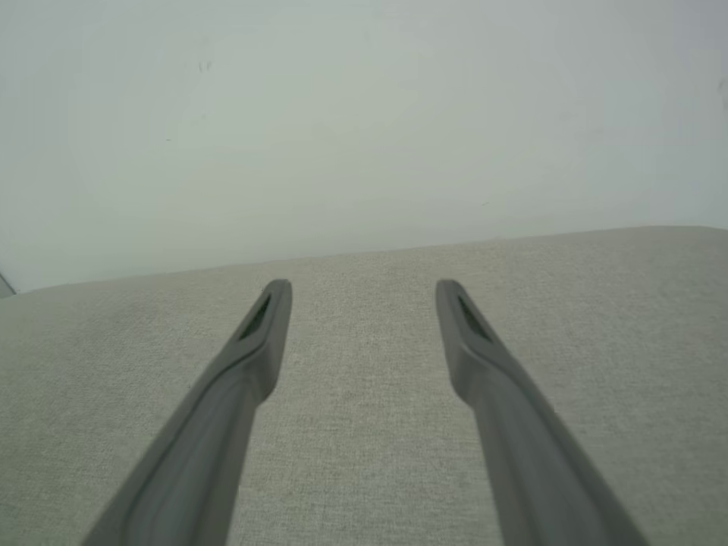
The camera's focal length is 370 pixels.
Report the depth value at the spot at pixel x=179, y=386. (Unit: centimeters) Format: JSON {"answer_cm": 30.7}
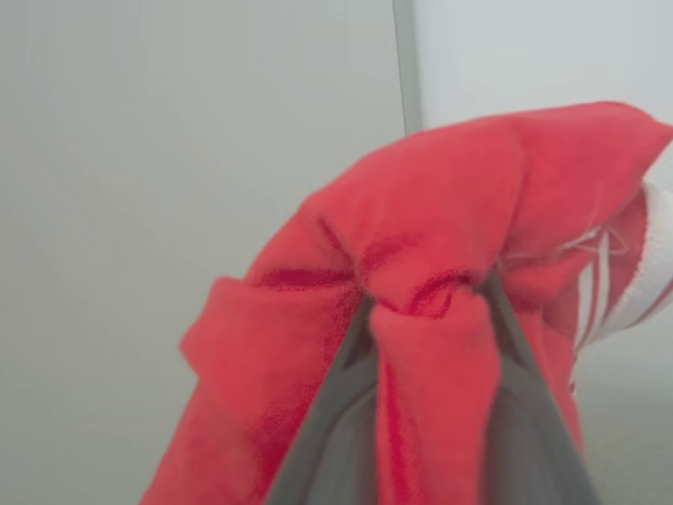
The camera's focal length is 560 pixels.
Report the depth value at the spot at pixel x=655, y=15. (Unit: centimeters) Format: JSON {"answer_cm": 37.8}
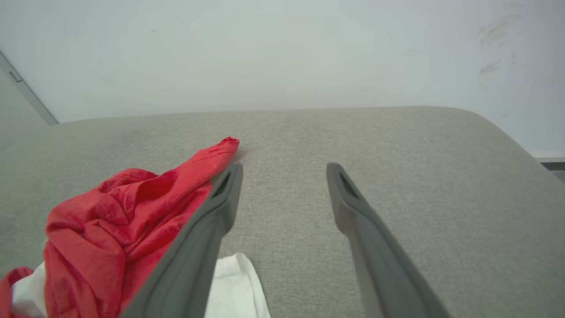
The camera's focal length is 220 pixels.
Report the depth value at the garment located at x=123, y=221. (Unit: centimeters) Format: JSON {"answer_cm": 23.7}
